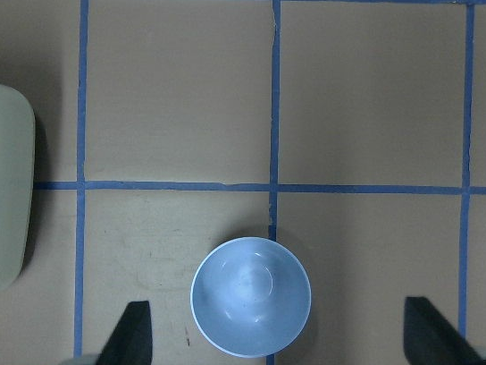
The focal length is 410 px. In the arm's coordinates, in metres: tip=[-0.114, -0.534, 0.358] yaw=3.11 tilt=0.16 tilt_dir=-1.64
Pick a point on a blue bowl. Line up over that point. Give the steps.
Blue bowl: pixel (251, 293)
Where the gripper would land: (253, 219)
Error right in the picture ~ -0.005 m
Error up in the picture ~ -0.092 m
Picture right, in the arm's axes = (cos(yaw), sin(yaw)) = (cos(3.11), sin(3.11)) = (-1.000, 0.032)
Picture up, in the arm's axes = (-sin(yaw), cos(yaw)) = (-0.032, -1.000)
Move = error right * picture right + error up * picture up = -0.005 * (-1.000, 0.032) + (-0.092) * (-0.032, -1.000) = (0.008, 0.092) m
Target = tip + move = (-0.114, -0.534) + (0.008, 0.092) = (-0.106, -0.442) m
Length of the move = sqrt(0.008**2 + 0.092**2) = 0.092 m
Lined up to begin with (within 0.02 m)? 0.092 >= 0.02, so no
